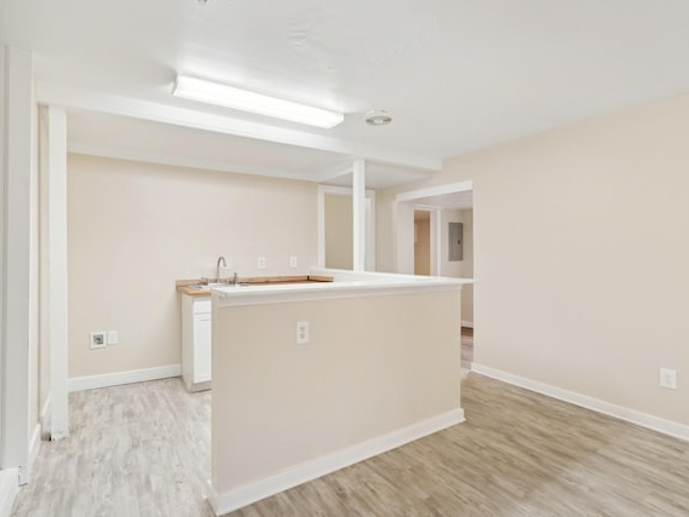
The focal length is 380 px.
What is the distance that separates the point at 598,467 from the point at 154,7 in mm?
3284

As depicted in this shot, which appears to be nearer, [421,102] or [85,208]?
[421,102]

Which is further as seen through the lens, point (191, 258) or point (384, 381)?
point (191, 258)

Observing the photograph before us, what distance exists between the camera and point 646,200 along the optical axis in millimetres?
2782

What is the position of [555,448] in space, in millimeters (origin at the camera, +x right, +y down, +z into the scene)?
(1319, 1192, 2441)

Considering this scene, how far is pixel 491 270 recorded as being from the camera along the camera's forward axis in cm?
386

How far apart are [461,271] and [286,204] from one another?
346 centimetres

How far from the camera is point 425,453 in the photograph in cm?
237

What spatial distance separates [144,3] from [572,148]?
3.14 metres

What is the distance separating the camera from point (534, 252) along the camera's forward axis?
3472mm

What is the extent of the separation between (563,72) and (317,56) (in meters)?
1.45

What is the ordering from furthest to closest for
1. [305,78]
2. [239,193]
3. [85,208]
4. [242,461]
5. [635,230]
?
[239,193]
[85,208]
[635,230]
[305,78]
[242,461]

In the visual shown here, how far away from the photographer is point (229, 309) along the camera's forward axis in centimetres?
184

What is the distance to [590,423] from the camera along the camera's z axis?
9.26ft

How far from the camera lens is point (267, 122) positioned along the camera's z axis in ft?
10.1

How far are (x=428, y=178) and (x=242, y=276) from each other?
2.45m

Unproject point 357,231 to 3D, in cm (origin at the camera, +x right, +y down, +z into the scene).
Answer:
(13, -26, 381)

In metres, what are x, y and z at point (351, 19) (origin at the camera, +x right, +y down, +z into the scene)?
(0.03, -1.10, 1.77)

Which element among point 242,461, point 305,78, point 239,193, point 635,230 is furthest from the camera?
point 239,193

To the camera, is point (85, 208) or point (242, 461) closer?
point (242, 461)

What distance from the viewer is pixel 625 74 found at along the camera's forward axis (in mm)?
2329

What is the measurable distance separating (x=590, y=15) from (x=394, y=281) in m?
1.75

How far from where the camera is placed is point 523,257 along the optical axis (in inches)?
140
